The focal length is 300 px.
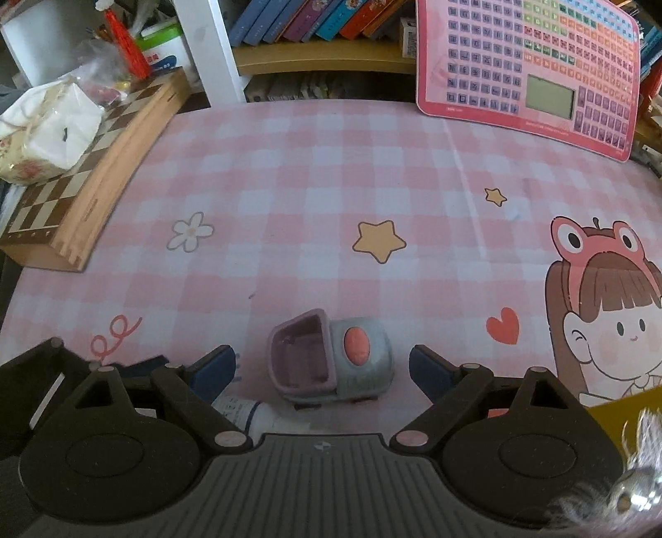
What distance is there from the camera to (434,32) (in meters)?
0.214

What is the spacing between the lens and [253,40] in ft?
1.014

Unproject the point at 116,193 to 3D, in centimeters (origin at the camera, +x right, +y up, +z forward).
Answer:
(-20.0, 8.3, 25.1)

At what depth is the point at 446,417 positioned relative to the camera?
0.204 ft

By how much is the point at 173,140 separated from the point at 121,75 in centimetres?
14.3

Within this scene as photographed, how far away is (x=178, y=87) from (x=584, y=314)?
0.487 meters

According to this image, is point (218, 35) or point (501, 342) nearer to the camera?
point (501, 342)

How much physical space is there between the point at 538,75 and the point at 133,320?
17.36 inches

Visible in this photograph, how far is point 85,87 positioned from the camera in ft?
0.764

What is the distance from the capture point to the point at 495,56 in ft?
0.703

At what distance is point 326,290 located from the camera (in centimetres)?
19.2

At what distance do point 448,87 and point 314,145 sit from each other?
0.151 m

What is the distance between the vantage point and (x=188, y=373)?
0.102 meters

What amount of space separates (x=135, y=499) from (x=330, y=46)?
41.3 centimetres

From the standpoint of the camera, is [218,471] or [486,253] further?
[486,253]

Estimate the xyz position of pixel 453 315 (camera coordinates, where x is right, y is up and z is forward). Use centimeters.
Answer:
(8.2, -2.4, 17.6)

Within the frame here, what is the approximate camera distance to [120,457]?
0.137ft

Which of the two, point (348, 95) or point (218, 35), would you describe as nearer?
point (218, 35)

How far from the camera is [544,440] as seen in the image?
1.74 inches

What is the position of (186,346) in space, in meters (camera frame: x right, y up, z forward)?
(-0.084, -0.044, 0.182)

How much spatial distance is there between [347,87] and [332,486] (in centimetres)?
38.5

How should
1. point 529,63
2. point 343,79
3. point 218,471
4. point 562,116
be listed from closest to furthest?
1. point 218,471
2. point 529,63
3. point 562,116
4. point 343,79

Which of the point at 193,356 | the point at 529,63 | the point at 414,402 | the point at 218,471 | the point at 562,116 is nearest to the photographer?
the point at 218,471
